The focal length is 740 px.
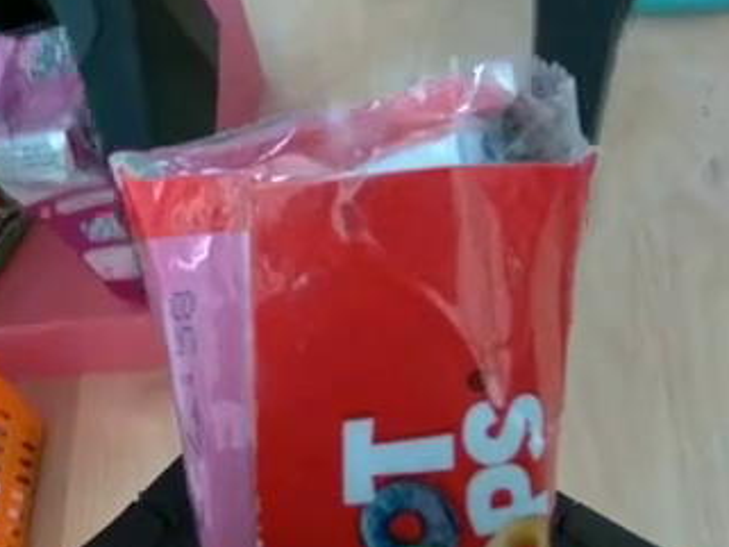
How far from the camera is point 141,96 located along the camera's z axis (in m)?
0.10

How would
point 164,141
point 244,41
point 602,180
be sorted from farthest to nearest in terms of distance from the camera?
1. point 244,41
2. point 602,180
3. point 164,141

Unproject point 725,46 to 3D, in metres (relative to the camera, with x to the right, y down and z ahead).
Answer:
(0.143, -0.090, 0.319)

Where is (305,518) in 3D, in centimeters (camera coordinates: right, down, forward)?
(-0.5, 2.0, 5.9)

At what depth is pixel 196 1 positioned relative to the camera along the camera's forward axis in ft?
0.46

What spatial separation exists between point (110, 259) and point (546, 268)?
0.26 metres

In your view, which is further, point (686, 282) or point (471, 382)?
point (686, 282)

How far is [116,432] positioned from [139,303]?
58 mm

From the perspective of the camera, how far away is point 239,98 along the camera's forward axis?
336 mm

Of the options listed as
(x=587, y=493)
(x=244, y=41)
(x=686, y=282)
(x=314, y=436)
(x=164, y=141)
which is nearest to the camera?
(x=314, y=436)

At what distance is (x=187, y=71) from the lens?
12.5 centimetres

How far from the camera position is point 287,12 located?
386 millimetres

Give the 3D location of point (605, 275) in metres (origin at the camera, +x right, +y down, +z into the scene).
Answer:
(0.088, 0.001, 0.286)

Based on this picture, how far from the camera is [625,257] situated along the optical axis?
0.29m

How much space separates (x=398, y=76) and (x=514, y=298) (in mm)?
305

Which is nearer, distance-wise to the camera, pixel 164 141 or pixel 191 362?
pixel 191 362

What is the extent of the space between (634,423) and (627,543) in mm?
205

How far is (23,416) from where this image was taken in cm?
28.4

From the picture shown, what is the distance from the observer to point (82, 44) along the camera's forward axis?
10.8 centimetres

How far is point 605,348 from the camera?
274 millimetres

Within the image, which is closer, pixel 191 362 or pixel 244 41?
pixel 191 362
